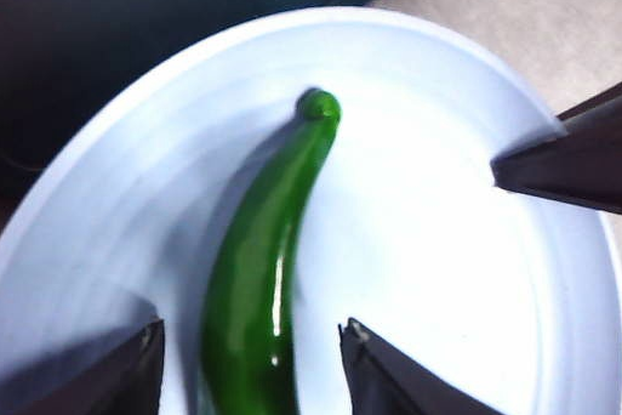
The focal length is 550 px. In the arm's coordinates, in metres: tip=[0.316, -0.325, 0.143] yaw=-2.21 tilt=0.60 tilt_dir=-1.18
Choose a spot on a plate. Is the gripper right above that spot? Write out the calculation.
Plate: pixel (439, 250)
Going straight down, the gripper lands at: (259, 359)
Offset right in the image ~ 0.077 m
Offset up in the image ~ 0.029 m
Image right, in the arm's axes = (cos(yaw), sin(yaw)) = (cos(-2.21), sin(-2.21)) = (-0.597, -0.803)
Image up, in the arm's axes = (-sin(yaw), cos(yaw)) = (0.803, -0.597)
Move = offset right * image right + offset up * image up = 0.077 * (-0.597, -0.803) + 0.029 * (0.803, -0.597) = (-0.023, -0.079) m
New position = tip + move = (0.316, -0.325) + (-0.023, -0.079) = (0.293, -0.404) m
Distance to move = sqrt((-0.023)**2 + (-0.079)**2) = 0.082 m
Lined up (within 0.02 m)? 0.082 >= 0.02, so no
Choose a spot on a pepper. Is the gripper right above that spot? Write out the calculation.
Pepper: pixel (258, 322)
Going straight down, the gripper lands at: (259, 359)
Offset right in the image ~ 0.000 m
Offset up in the image ~ 0.008 m
Image right, in the arm's axes = (cos(yaw), sin(yaw)) = (cos(-2.21), sin(-2.21)) = (-0.597, -0.803)
Image up, in the arm's axes = (-sin(yaw), cos(yaw)) = (0.803, -0.597)
Move = offset right * image right + offset up * image up = 0.000 * (-0.597, -0.803) + 0.008 * (0.803, -0.597) = (0.006, -0.005) m
New position = tip + move = (0.316, -0.325) + (0.006, -0.005) = (0.322, -0.330) m
Distance to move = sqrt(0.006**2 + (-0.005)**2) = 0.008 m
Lined up (within 0.02 m)? 0.008 < 0.02, so yes
